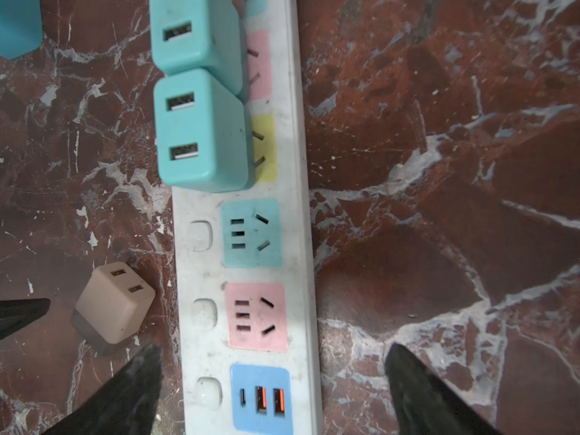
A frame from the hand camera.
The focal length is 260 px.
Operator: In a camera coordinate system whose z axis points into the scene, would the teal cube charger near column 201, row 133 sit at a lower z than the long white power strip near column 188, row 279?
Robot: Yes.
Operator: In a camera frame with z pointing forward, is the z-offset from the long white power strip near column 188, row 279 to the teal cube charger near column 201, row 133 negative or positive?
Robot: Negative.
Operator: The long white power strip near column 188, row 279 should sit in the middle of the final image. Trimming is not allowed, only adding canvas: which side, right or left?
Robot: Left.
